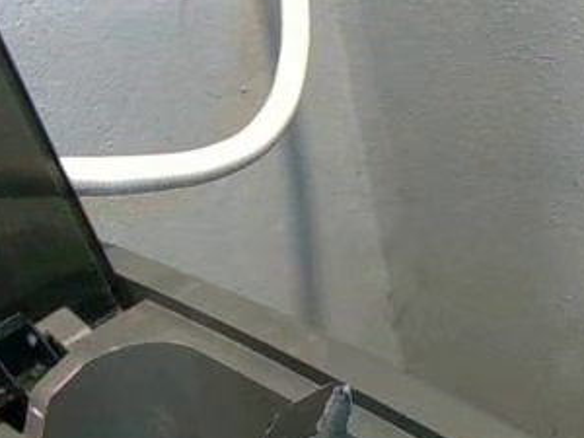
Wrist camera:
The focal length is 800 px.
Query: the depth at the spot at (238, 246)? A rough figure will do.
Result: 26 inches
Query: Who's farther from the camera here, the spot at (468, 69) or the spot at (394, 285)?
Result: the spot at (394, 285)
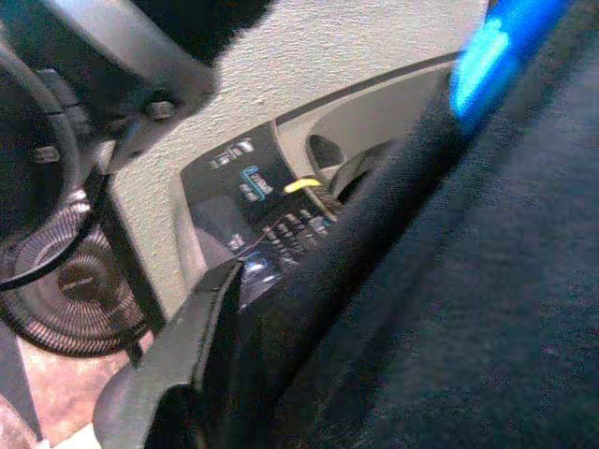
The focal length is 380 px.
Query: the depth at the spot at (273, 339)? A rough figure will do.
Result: 4 inches
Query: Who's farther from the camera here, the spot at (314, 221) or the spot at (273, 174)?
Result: the spot at (273, 174)
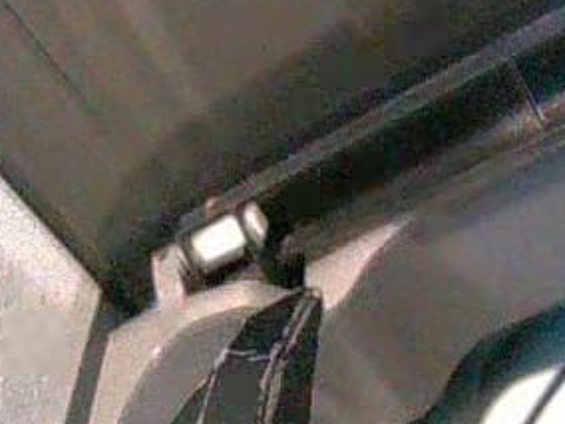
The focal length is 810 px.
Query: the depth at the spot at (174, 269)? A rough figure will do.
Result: 12 inches
